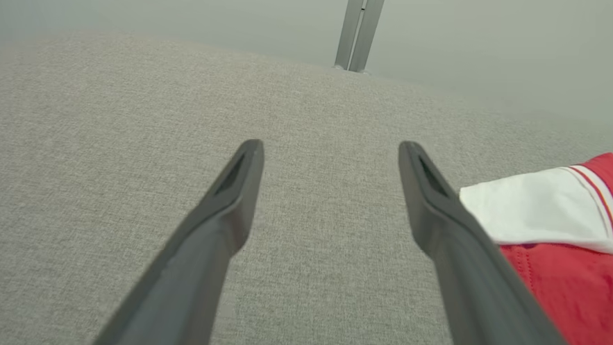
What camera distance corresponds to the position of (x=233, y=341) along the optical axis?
0.613 feet

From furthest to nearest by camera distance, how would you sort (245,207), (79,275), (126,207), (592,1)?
(592,1) → (126,207) → (79,275) → (245,207)

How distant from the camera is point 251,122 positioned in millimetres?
314

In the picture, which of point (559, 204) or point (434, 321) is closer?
point (434, 321)

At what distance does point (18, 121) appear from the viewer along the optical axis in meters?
0.274

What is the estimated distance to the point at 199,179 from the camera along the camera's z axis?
0.256 metres

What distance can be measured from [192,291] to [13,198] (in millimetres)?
229

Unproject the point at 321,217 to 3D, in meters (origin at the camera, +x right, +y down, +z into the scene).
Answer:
(0.011, 0.031, 0.246)

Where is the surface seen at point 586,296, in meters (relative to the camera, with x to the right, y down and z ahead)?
(0.162, 0.073, 0.193)

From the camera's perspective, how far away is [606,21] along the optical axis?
0.685 meters

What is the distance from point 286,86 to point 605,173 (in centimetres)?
30.4

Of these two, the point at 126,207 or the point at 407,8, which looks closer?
the point at 126,207

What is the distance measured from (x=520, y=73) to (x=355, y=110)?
65.2cm

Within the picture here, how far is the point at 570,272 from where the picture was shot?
20.3 centimetres

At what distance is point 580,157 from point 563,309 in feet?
0.856

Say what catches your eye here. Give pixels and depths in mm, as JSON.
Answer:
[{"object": "garment", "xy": [570, 284], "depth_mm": 199}]

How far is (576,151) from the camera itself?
37.9 cm

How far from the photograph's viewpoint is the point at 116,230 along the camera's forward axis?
0.218 metres
